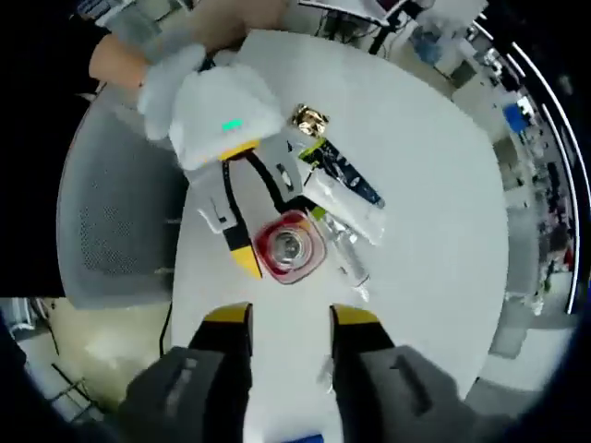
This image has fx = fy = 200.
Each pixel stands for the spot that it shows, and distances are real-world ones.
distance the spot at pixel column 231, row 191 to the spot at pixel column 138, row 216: 16.3 centimetres.
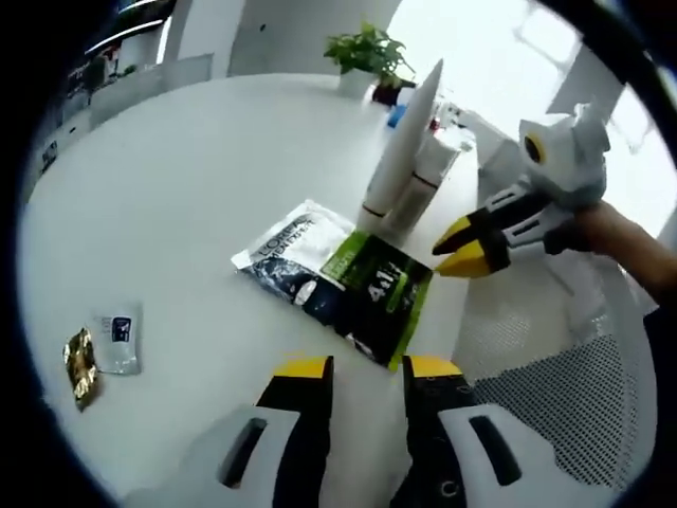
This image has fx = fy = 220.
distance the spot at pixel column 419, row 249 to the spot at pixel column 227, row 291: 20.3 centimetres.
